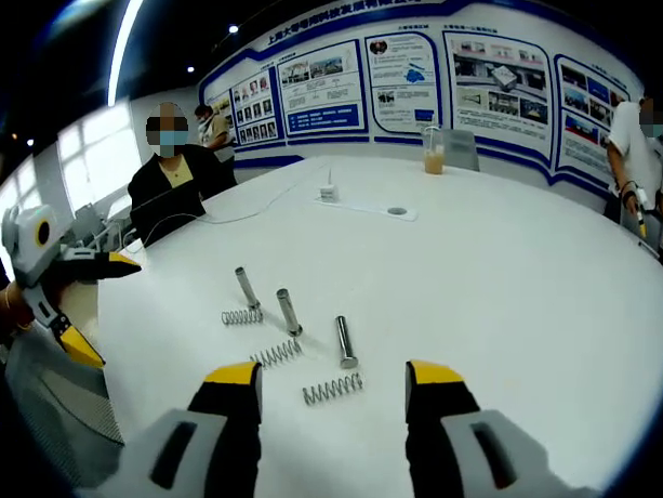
the seated person at pixel (174, 173) / the surface at (304, 372) distance	0.81 m
camera range to the seated person at pixel (174, 173)	0.64 m
the surface at (337, 259) distance from lens	0.34 m
